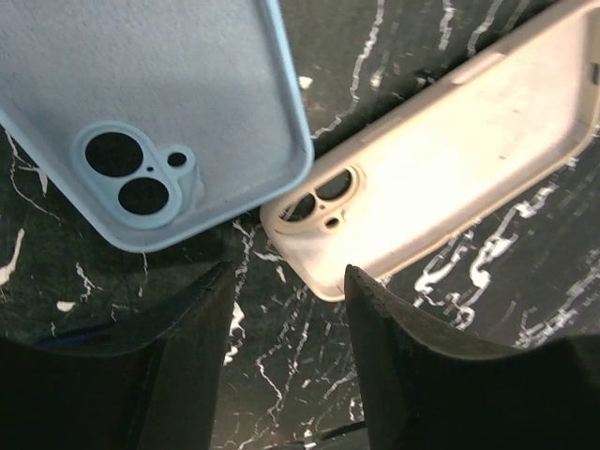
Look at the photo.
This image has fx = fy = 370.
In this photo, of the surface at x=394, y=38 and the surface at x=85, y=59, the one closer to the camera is the surface at x=85, y=59.
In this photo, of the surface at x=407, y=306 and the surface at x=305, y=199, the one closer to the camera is the surface at x=407, y=306.
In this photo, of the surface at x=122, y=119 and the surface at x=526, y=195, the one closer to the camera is the surface at x=122, y=119.
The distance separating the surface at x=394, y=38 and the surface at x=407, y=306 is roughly 3 in.
